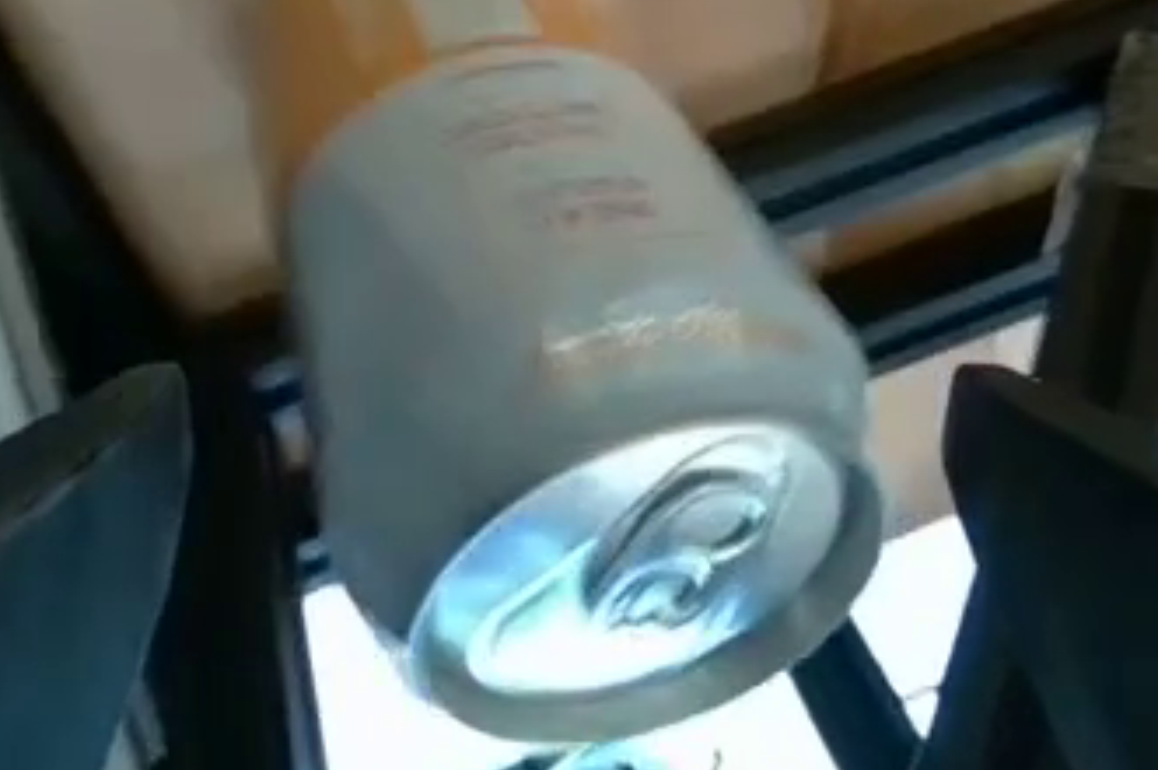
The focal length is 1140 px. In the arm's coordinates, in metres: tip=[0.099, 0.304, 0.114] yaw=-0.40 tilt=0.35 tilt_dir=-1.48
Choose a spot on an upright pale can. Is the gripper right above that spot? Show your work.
Upright pale can: pixel (572, 365)
Going straight down, the gripper lands at: (476, 54)
Gap right in the picture ≈ 0.002 m
Gap up in the picture ≈ -0.011 m
Picture right, in the arm's axes = (cos(yaw), sin(yaw)) = (cos(-0.40), sin(-0.40)) = (0.921, -0.389)
Picture up, in the arm's axes = (-sin(yaw), cos(yaw)) = (0.389, 0.921)
Move = gap right × picture right + gap up × picture up = 0.002 × (0.921, -0.389) + (-0.011) × (0.389, 0.921) = (-0.002, -0.011) m
Target = tip + move = (0.099, 0.304) + (-0.002, -0.011) = (0.097, 0.293) m
Length of the move = √((-0.002)² + (-0.011)²) = 0.011 m
Lined up (within 0.02 m)? 0.011 < 0.02, so yes
